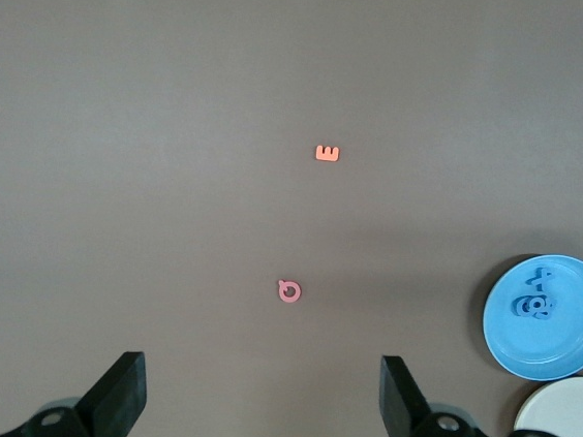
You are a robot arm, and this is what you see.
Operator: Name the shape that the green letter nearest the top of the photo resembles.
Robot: That letter is orange, not green; it resembles an E or M.
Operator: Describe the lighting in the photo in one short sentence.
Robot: The lighting is soft and fairly dim, with gentle shadows beside the dishes.
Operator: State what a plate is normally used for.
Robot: Holding or serving food
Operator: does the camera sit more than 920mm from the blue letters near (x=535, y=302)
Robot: no
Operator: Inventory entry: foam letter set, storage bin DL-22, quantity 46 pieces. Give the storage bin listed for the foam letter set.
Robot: The foam letter set is listed in storage bin DL-22.
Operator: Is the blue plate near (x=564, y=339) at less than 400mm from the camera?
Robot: no
